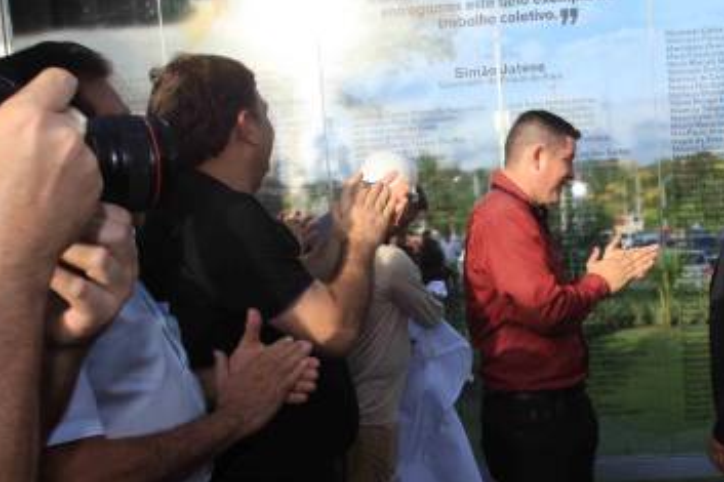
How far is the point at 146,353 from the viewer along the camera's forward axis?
1.87 metres

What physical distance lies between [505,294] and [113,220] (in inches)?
69.8

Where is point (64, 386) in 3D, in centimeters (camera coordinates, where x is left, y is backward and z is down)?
(41, -135, 21)

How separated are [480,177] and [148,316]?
2.99 m

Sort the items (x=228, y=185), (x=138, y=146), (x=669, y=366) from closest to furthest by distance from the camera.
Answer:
(x=138, y=146) → (x=228, y=185) → (x=669, y=366)

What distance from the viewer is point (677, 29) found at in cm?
428

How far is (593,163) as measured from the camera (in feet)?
14.6

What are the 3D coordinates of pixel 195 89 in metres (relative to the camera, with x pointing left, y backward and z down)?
(0.42, -2.48, -0.39)

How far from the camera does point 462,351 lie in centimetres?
410

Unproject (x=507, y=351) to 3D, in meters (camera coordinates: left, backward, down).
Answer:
(-0.48, -2.87, 0.36)

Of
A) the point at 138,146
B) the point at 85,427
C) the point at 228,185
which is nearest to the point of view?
the point at 138,146

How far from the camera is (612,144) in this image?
14.6 ft

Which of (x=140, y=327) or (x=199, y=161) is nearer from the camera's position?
(x=140, y=327)

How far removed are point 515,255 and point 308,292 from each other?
85cm

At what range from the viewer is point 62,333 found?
1.31 m

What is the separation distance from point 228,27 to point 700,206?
2640mm

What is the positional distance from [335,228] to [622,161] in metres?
2.38

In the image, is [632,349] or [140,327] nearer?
[140,327]

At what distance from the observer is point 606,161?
445cm

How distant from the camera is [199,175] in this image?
239 centimetres

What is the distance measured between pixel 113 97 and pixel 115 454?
2.98 feet

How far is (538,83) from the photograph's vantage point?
4.53 metres

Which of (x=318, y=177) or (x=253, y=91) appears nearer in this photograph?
(x=253, y=91)
